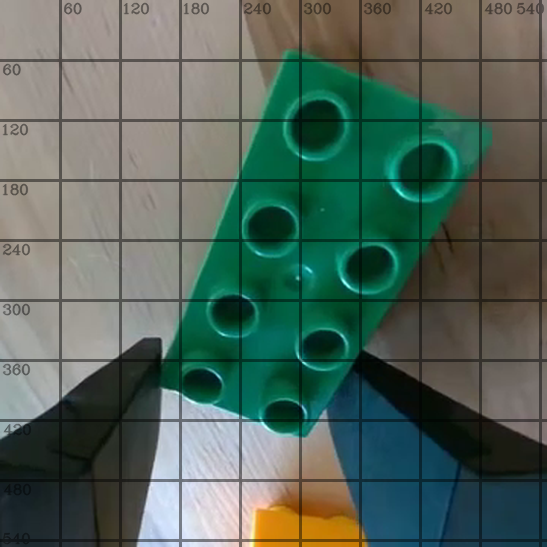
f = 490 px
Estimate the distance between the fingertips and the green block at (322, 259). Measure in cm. 4.1 cm
